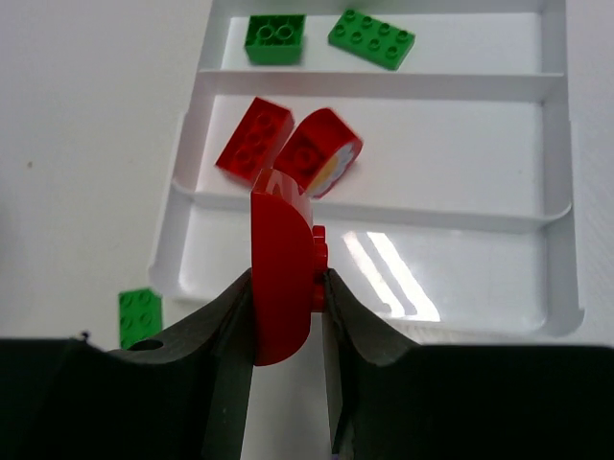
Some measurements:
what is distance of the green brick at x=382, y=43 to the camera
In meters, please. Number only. 0.30
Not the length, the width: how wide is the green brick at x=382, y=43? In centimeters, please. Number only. 3
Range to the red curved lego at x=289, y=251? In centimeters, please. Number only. 12
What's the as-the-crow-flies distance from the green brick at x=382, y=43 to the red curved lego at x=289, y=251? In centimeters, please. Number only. 25
